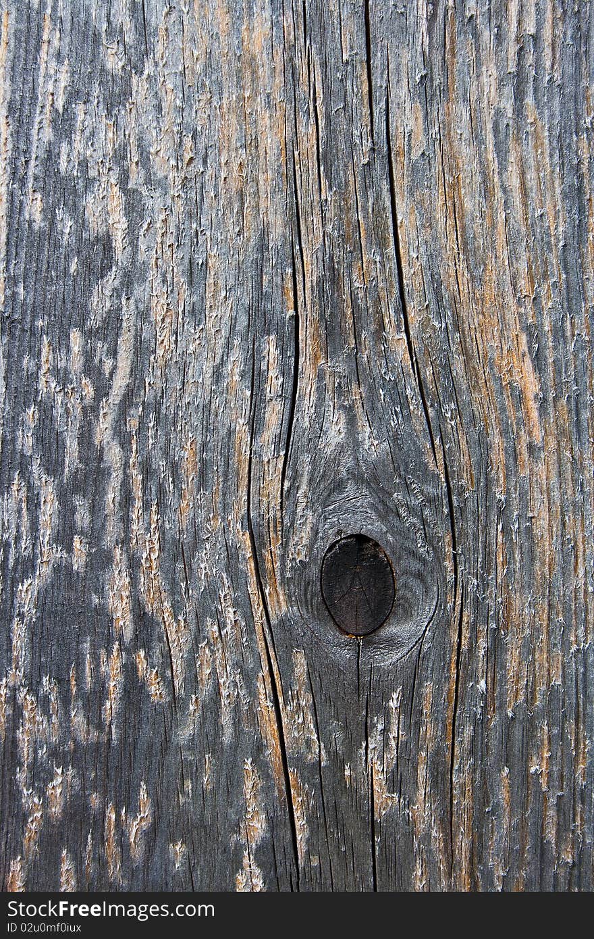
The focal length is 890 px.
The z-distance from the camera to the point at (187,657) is 247 mm.
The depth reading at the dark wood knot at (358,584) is 246 mm.
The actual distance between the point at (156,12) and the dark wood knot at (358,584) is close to 165 mm.
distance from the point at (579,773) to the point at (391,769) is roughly 52 mm
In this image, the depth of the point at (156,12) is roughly 241 mm.
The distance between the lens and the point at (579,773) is 246 mm.
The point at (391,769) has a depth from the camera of 246 mm.
